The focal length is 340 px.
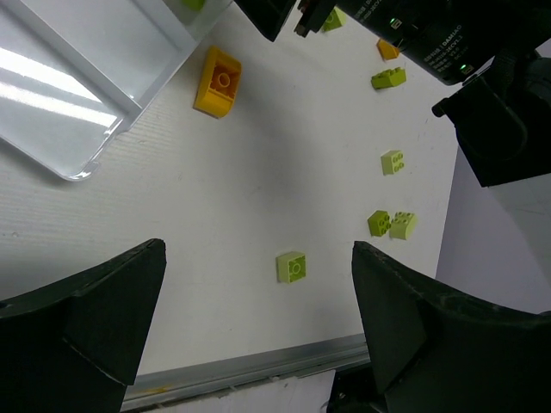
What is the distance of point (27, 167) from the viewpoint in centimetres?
25.5

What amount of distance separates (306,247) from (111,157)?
27.5cm

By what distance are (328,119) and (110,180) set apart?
0.297m

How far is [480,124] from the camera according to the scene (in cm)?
21.2

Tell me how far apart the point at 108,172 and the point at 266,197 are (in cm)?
18.2

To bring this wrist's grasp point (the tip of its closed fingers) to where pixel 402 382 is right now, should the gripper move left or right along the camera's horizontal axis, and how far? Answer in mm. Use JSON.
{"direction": "right", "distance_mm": 42}

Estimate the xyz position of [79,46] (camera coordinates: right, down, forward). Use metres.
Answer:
(-0.150, -0.129, 0.265)

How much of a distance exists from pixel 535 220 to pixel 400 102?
0.399 m

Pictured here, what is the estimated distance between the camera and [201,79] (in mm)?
332

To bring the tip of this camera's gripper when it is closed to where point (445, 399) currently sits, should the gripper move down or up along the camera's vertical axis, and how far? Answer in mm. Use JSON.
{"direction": "down", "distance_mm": 24}

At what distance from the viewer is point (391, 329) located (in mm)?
100

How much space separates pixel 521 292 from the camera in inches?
27.23

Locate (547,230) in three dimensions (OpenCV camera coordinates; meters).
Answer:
(0.195, 0.014, 0.234)

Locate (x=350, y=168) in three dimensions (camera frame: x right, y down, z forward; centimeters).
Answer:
(12.4, -6.3, 51.2)

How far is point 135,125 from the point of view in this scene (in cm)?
30.3

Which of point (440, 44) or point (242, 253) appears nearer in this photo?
point (440, 44)

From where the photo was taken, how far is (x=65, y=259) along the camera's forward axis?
10.98 inches

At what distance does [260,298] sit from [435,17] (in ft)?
1.103

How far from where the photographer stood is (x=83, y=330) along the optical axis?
8.6 cm

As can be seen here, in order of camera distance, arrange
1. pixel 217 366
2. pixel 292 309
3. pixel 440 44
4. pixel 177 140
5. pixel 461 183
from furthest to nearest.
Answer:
1. pixel 461 183
2. pixel 292 309
3. pixel 217 366
4. pixel 177 140
5. pixel 440 44

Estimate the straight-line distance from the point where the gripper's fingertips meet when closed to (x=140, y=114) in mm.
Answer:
189

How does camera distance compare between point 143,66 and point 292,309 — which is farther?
point 292,309

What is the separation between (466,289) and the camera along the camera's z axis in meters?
0.761

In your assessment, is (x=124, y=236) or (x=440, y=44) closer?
(x=440, y=44)

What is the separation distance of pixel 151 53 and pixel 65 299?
280 mm

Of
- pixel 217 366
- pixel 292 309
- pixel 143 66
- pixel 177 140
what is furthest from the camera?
pixel 292 309

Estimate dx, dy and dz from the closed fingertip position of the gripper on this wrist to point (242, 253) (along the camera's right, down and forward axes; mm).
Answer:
(-26, 34, 248)
